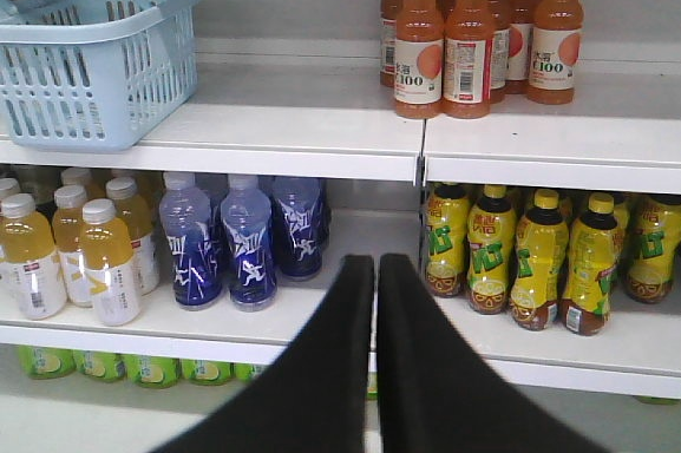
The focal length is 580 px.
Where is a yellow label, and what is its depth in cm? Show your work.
Pixel: (541, 243)
Opposite edges: (517, 261), (559, 267)
Size in the image = √((559 − 517)² + (267 − 261)²) = 42 px
Physical size ≈ 5.5 cm
Distance from the camera = focal length × physical size / size in the image = 580 × 5.5 / 42 = 76.0 cm
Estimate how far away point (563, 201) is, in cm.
78.1
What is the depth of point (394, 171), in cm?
68.1
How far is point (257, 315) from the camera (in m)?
0.868
